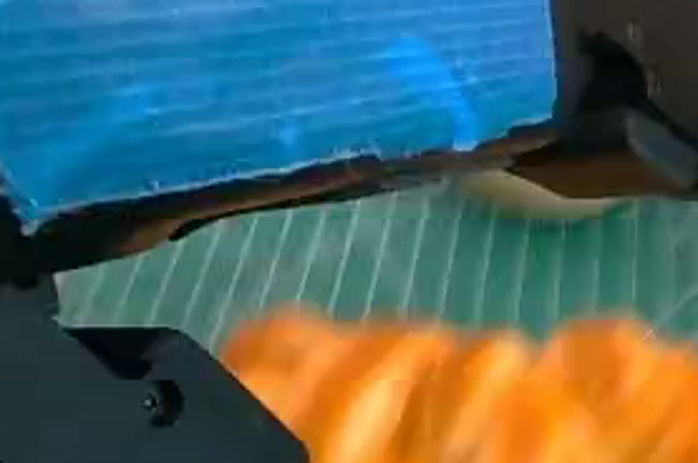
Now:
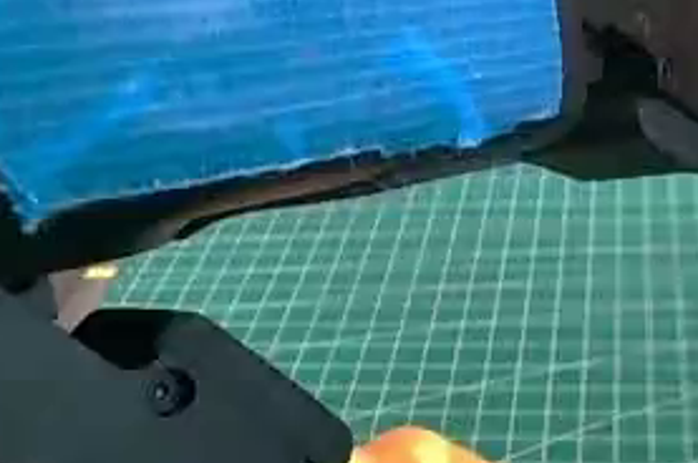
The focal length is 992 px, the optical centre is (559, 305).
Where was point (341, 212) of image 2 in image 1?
out of view
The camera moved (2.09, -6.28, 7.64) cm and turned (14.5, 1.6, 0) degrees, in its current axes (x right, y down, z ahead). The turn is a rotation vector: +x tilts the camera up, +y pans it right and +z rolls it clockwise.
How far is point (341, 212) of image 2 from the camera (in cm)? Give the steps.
Same point in image 1: out of view, so can't triangulate
Depth by eye ≈ 35.4 cm
